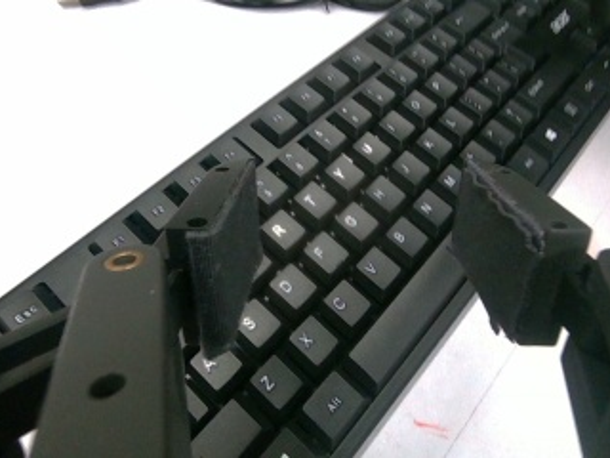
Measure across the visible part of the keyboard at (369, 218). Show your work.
Physical size ≈ 13.1 cm
Edge pixels: (278, 94), (449, 325)
Size in pixels = √((449 − 278)² + (325 − 94)²) = 287 px
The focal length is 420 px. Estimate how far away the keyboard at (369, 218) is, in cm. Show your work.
Depth = focal length × physical size ÷ size in pixels = 420 × 13.1 ÷ 287 = 19.2 cm
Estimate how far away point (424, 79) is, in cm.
21.3
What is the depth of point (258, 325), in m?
0.15
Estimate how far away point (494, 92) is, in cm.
21.1
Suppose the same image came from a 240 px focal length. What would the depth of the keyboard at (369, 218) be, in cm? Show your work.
Depth = focal length × physical size ÷ size in pixels = 240 × 13.1 ÷ 287 = 11.0 cm
